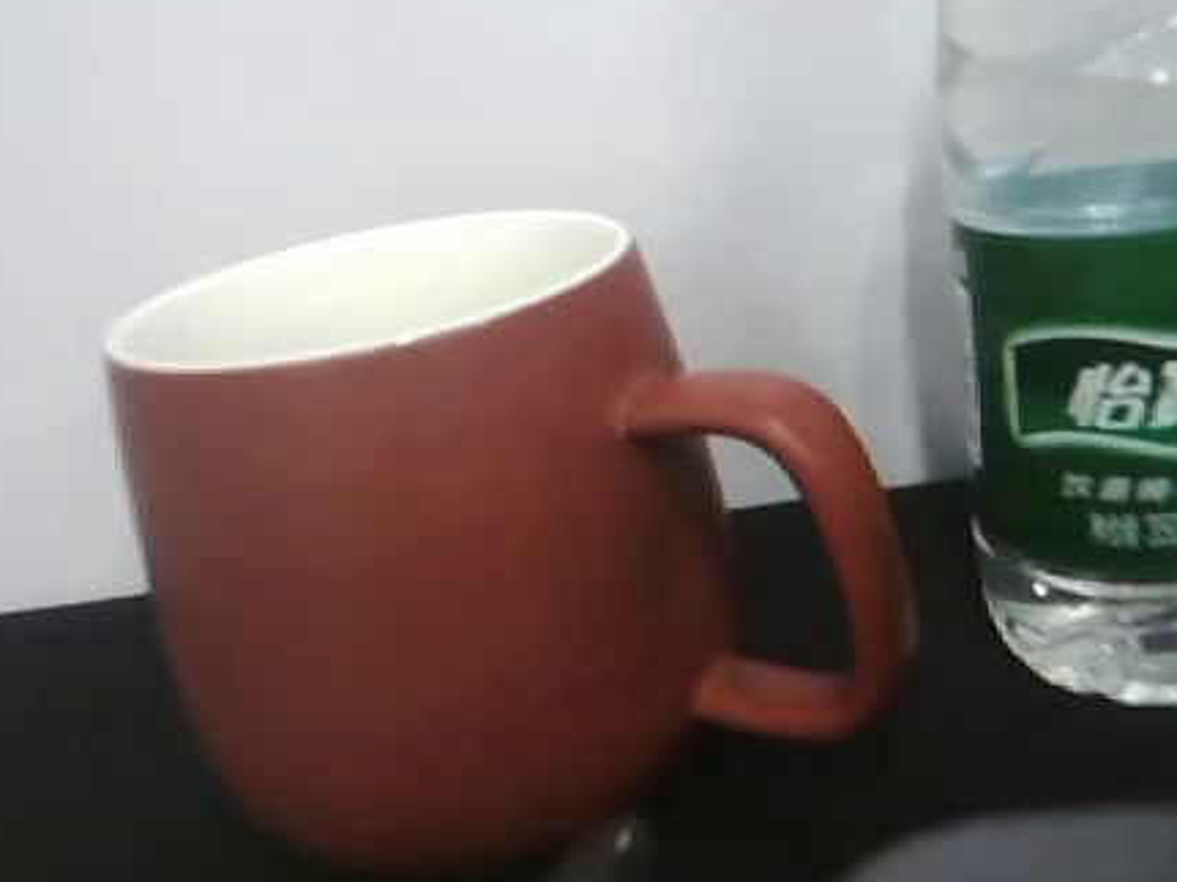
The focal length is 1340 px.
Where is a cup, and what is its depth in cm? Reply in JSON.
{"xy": [424, 490], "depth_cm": 17.7}
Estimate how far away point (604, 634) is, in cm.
19.3
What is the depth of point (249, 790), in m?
0.200
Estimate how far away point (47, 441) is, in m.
0.302
